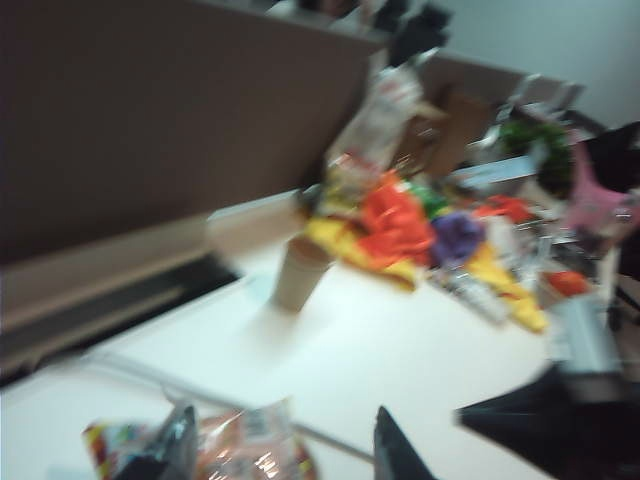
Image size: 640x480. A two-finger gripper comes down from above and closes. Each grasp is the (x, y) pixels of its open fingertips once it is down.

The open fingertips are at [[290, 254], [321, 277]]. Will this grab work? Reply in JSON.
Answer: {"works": false, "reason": "too_narrow"}

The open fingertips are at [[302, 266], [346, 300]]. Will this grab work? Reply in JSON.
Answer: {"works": false, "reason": "finger_hits_object"}

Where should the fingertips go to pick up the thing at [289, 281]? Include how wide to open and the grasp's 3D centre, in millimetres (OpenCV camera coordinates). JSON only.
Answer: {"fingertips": [[275, 255], [332, 280]], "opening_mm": 90, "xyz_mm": [-36, 39, 660]}

